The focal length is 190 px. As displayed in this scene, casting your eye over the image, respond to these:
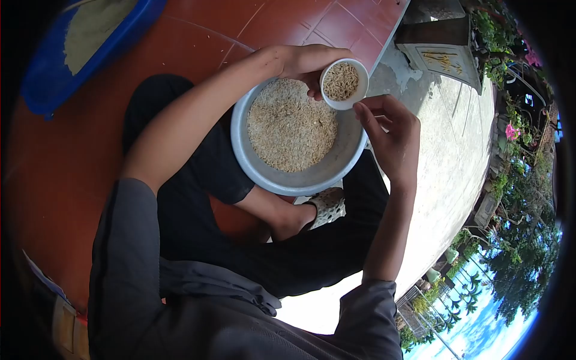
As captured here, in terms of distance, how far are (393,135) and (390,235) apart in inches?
6.62

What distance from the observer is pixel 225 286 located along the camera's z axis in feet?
1.147

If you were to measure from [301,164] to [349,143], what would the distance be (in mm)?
128

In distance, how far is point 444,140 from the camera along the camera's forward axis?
1.162 meters

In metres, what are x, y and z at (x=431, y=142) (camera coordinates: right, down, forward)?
(1.155, -0.328, 1.095)

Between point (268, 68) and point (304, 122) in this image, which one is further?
point (304, 122)

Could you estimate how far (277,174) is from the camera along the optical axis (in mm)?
422

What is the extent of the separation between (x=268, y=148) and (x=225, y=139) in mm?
112

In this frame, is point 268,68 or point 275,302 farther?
point 275,302

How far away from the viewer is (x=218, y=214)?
1.461 ft

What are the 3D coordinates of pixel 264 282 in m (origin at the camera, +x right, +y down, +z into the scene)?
(-0.055, 0.248, 0.417)

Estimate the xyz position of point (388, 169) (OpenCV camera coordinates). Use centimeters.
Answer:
(13.9, -2.0, 22.3)

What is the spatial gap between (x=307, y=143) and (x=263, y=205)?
17.5cm

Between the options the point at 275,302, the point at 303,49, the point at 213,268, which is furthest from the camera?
the point at 275,302

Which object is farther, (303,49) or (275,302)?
(275,302)

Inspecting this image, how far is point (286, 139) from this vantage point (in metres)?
0.396

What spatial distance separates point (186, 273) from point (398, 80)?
3.953 ft

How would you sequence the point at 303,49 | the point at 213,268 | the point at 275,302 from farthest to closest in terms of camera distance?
the point at 275,302
the point at 213,268
the point at 303,49

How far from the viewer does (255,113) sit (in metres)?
0.352

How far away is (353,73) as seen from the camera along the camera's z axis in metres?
0.236

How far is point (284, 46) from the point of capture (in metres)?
0.197

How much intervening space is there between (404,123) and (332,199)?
43.0cm

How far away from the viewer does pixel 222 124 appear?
0.288 m
